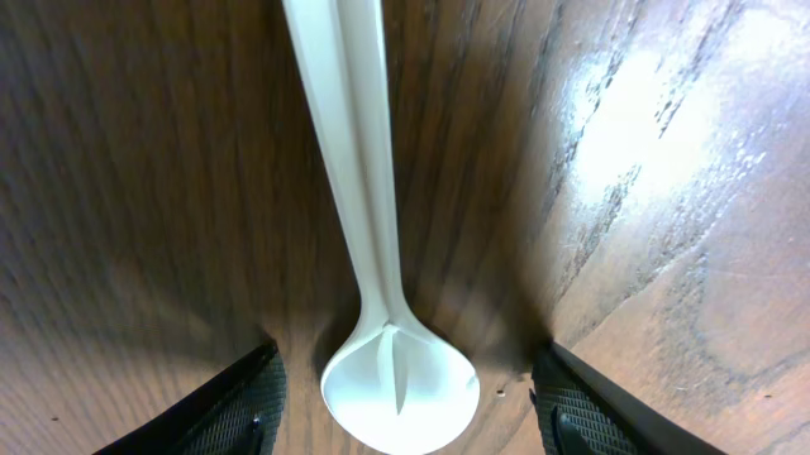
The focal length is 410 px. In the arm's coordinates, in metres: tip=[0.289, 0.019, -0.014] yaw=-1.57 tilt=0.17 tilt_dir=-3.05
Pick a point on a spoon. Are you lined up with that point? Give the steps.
Spoon: at (400, 387)
Where the gripper would land: (400, 374)
Error right in the image ≈ 0.000 m
Error up in the image ≈ -0.005 m
Image right, in the arm's axes = (cos(yaw), sin(yaw)) = (cos(-1.57), sin(-1.57)) = (0.001, -1.000)
Image up, in the arm's axes = (-sin(yaw), cos(yaw)) = (1.000, 0.001)
Move = error right · image right + error up · image up = 0.000 · (0.001, -1.000) + (-0.005) · (1.000, 0.001) = (-0.005, 0.000) m
Target = tip + move = (0.289, 0.019) + (-0.005, 0.000) = (0.284, 0.019) m
Distance to move = √((-0.005)² + 0.000²) = 0.005 m
Lined up (within 0.02 m)? 0.005 < 0.02, so yes
